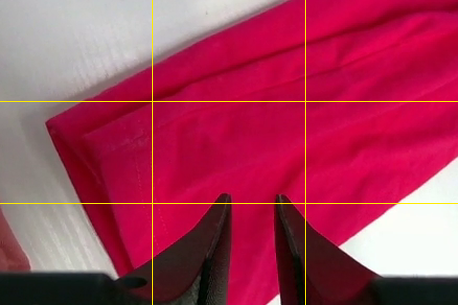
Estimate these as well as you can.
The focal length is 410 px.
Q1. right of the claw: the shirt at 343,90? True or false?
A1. true

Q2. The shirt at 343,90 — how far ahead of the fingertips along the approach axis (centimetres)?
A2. 10.9cm

